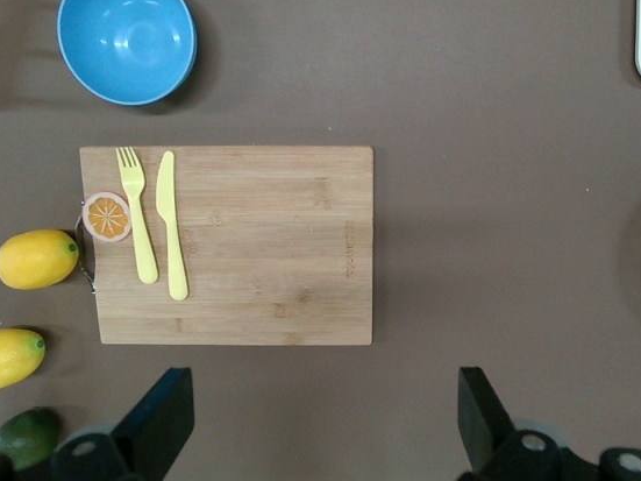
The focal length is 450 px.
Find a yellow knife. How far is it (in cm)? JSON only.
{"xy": [166, 175], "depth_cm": 50.8}
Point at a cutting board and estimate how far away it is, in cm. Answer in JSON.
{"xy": [275, 219], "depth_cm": 52.0}
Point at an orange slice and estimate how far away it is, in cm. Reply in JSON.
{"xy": [107, 218], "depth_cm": 51.5}
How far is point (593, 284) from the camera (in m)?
0.55
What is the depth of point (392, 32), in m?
0.50
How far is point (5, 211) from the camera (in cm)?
53.1
